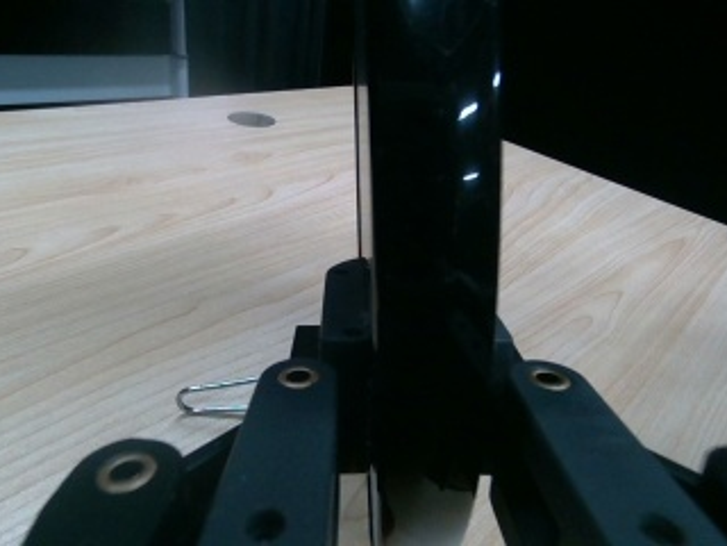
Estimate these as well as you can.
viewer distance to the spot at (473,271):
2.4 inches
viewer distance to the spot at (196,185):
14.2 inches
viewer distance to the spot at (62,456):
6.6 inches
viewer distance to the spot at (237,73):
82.6 inches
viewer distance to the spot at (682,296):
13.4 inches
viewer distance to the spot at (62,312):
8.9 inches
